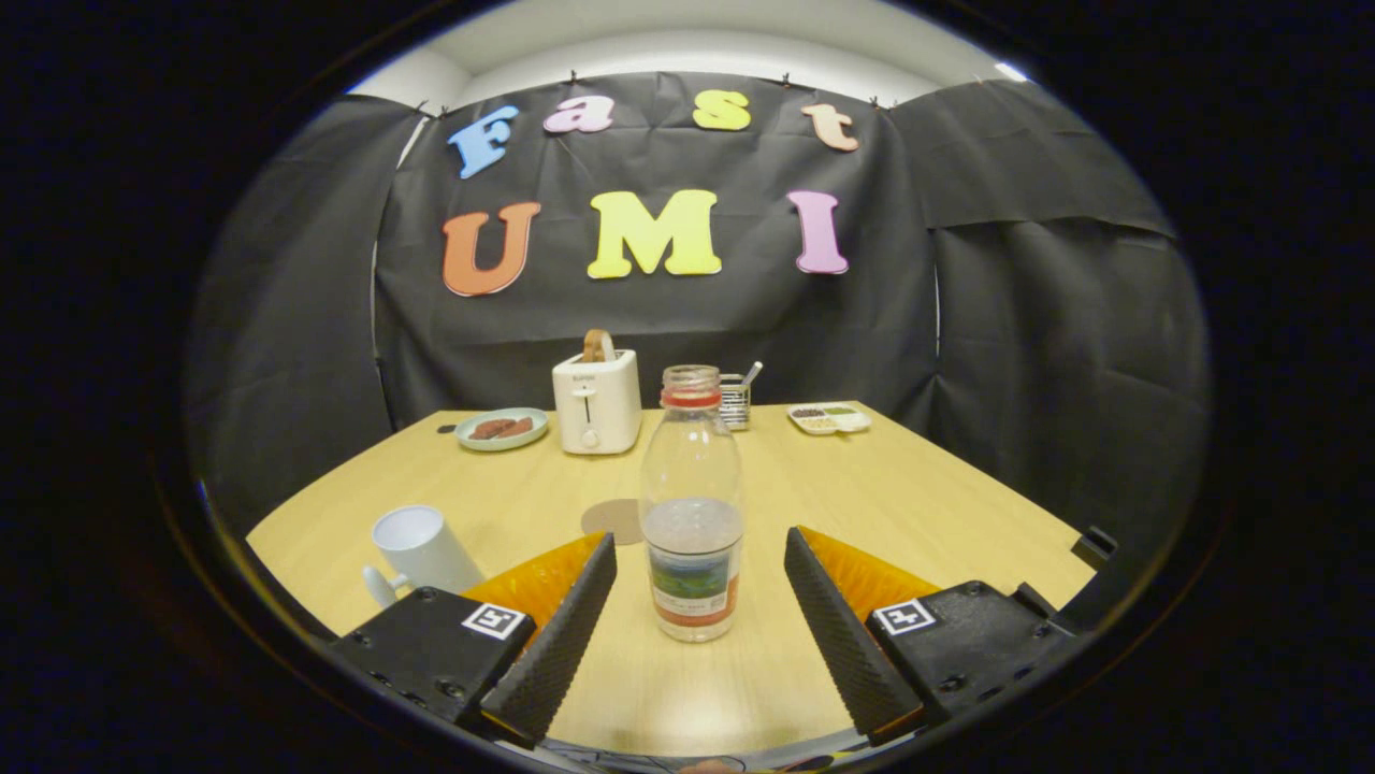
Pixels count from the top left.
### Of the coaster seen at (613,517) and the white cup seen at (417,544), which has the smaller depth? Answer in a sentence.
Of the coaster seen at (613,517) and the white cup seen at (417,544), the lower depth value goes to the white cup.

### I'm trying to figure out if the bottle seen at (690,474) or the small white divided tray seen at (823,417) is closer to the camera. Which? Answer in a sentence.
Comparing the bottle seen at (690,474) and the small white divided tray seen at (823,417), the smaller distance from the camera belongs to the bottle.

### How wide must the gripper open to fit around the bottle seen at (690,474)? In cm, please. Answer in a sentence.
The breadth of the bottle seen at (690,474) is about 5.1 centimeters.

